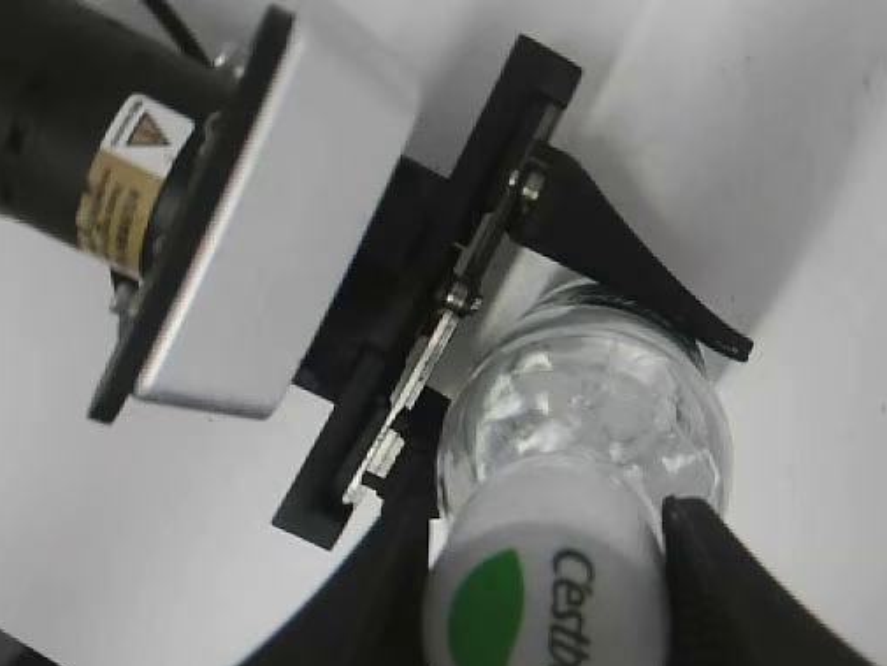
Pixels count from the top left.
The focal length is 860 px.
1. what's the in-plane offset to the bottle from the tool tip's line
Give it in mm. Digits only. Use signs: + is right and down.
(8, -4)
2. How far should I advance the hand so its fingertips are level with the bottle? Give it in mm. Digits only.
41
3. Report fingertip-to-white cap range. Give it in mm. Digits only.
16
